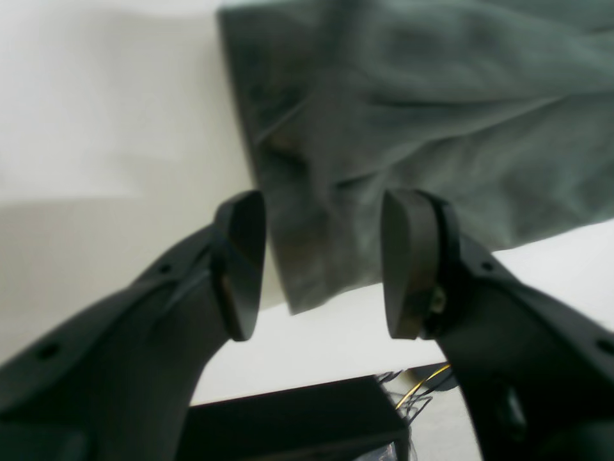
[request] How far does the point at <451, 87> lie from the point of view of this shot?
[reply] Around 5.5 inches
[request] distance between the T-shirt seen at <428, 115> and the point at <93, 57>?
[reply] Around 5.4 inches
[request] Camera-to-point at <296, 156> range?
[reply] Around 5.6 inches
[request] What's the depth of the T-shirt seen at <428, 115> in this frame?
[reply] Around 5.5 inches
